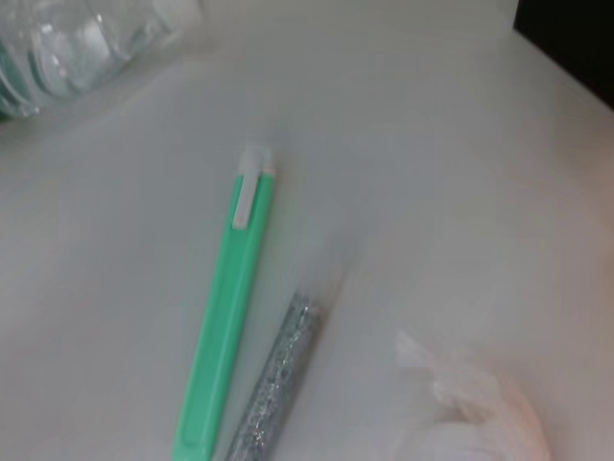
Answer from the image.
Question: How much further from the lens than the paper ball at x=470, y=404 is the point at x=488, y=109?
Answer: Something like 3.5cm.

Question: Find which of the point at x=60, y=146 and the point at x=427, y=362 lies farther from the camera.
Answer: The point at x=60, y=146 is the more distant one.

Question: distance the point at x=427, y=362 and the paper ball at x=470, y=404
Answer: I'd say 2.1cm.

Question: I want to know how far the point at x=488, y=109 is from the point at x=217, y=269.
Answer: Around 13.5cm.

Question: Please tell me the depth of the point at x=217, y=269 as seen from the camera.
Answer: Somewhere near 24.5cm.

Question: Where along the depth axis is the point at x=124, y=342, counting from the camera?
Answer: Maybe 23.8cm.

